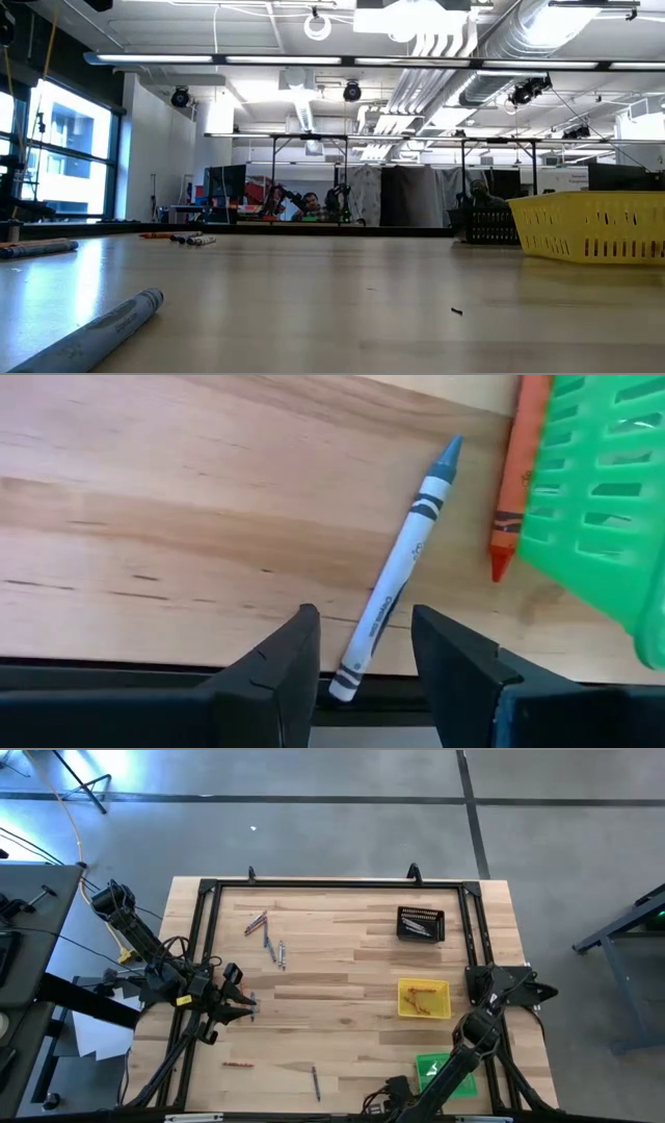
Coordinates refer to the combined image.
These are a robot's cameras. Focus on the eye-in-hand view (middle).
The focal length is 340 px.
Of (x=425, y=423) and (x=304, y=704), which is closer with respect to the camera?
(x=304, y=704)

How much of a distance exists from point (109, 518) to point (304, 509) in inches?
2.09

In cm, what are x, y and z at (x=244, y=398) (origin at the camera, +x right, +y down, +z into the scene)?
(-2.5, -4.4, 9.1)

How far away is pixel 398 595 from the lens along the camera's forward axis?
0.366 ft

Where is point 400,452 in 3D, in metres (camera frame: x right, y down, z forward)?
(0.019, -0.034, 0.103)

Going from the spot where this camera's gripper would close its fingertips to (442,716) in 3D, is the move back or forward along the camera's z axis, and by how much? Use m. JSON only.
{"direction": "back", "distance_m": 0.026}

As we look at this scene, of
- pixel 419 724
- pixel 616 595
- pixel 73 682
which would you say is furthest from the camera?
pixel 419 724

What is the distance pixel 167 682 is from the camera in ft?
0.338

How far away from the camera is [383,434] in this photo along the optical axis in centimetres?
10.1

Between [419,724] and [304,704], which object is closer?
[304,704]

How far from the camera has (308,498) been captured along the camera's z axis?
3.97 inches

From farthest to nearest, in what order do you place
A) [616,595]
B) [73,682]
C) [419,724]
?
[419,724] > [73,682] > [616,595]

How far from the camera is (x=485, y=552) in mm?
118

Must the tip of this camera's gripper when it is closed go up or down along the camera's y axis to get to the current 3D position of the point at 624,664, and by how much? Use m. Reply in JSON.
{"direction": "down", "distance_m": 0.027}

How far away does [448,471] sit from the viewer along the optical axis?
0.342 ft

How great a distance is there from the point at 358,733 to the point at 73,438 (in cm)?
12.7

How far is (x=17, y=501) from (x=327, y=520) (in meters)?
0.081

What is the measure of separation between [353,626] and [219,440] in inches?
2.77

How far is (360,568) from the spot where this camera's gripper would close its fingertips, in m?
0.017

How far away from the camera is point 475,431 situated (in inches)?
4.21

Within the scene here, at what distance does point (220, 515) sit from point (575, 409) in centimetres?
10.3

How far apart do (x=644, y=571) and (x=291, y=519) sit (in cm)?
8.5

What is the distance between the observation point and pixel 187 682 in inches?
4.10

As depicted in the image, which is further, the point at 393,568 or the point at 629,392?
the point at 393,568

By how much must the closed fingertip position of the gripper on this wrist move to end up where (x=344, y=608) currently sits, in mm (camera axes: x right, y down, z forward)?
(-9, -3, 3)

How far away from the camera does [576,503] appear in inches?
3.50

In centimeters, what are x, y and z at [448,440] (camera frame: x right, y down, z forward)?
(3.5, -3.8, 10.6)
